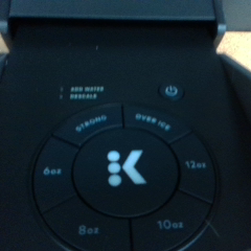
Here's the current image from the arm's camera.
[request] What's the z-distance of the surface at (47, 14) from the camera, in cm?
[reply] Approximately 17.3cm.
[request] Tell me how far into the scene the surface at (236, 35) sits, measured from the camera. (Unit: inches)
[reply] Approximately 21.4in.
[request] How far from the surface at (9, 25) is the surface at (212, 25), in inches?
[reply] Approximately 4.4in.
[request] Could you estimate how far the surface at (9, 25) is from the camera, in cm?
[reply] Approximately 17.7cm.
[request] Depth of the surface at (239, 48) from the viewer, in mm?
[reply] Approximately 534mm.
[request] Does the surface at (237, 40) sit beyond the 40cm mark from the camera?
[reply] Yep.
